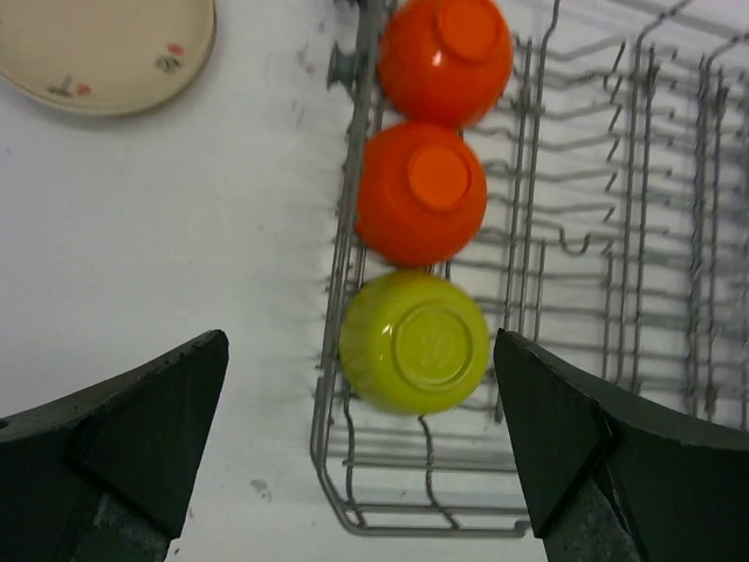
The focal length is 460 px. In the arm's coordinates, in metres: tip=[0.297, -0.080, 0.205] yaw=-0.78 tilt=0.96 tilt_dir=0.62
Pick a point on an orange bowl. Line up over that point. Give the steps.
Orange bowl: pixel (423, 190)
Going straight down, the gripper lands at: (304, 341)
Error right in the image ≈ 0.071 m
Error up in the image ≈ 0.103 m
Image right, in the arm's axes = (cos(yaw), sin(yaw)) = (cos(-0.78), sin(-0.78)) = (0.711, -0.703)
Image up, in the arm's axes = (-sin(yaw), cos(yaw)) = (0.703, 0.711)
Move = error right × image right + error up × image up = 0.071 × (0.711, -0.703) + 0.103 × (0.703, 0.711) = (0.123, 0.023) m
Target = tip + move = (0.297, -0.080) + (0.123, 0.023) = (0.420, -0.057) m
Distance to move = √(0.123² + 0.023²) = 0.125 m
Lined up before moving (within 0.02 m)? 0.125 ≥ 0.02, so no
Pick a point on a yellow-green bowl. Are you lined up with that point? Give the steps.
Yellow-green bowl: pixel (414, 334)
Going straight down, the gripper lands at: (304, 341)
Error right in the image ≈ 0.067 m
Error up in the image ≈ 0.006 m
Image right, in the arm's axes = (cos(yaw), sin(yaw)) = (cos(-0.78), sin(-0.78)) = (0.711, -0.703)
Image up, in the arm's axes = (-sin(yaw), cos(yaw)) = (0.703, 0.711)
Move = error right × image right + error up × image up = 0.067 × (0.711, -0.703) + 0.006 × (0.703, 0.711) = (0.052, -0.043) m
Target = tip + move = (0.297, -0.080) + (0.052, -0.043) = (0.349, -0.123) m
Distance to move = √(0.052² + (-0.043)²) = 0.067 m
Lined up (within 0.02 m)? 0.067 ≥ 0.02, so no
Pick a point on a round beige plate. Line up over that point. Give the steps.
Round beige plate: pixel (91, 57)
Going straight down, the gripper lands at: (304, 341)
Error right in the image ≈ -0.149 m
Error up in the image ≈ 0.192 m
Image right, in the arm's axes = (cos(yaw), sin(yaw)) = (cos(-0.78), sin(-0.78)) = (0.711, -0.703)
Image up, in the arm's axes = (-sin(yaw), cos(yaw)) = (0.703, 0.711)
Move = error right × image right + error up × image up = -0.149 × (0.711, -0.703) + 0.192 × (0.703, 0.711) = (0.029, 0.241) m
Target = tip + move = (0.297, -0.080) + (0.029, 0.241) = (0.326, 0.161) m
Distance to move = √(0.029² + 0.241²) = 0.243 m
Lined up before moving (within 0.02 m)? 0.243 ≥ 0.02, so no
